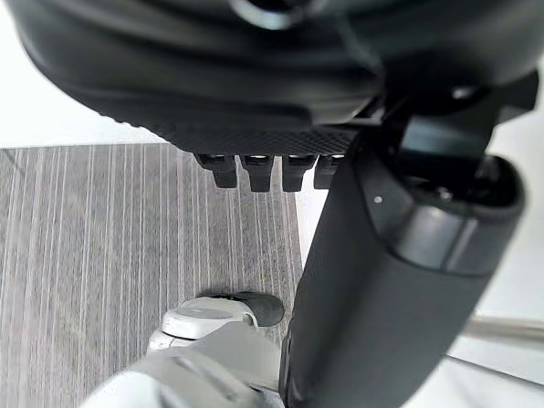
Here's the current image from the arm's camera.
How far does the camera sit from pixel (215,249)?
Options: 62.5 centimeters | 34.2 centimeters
62.5 centimeters
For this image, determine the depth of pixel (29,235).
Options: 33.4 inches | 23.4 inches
23.4 inches
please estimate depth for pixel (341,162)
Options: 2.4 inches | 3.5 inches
2.4 inches
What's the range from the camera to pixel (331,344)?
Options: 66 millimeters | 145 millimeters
66 millimeters
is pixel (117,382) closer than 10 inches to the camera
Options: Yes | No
Yes
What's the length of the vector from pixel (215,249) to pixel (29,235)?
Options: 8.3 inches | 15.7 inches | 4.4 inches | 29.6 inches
15.7 inches
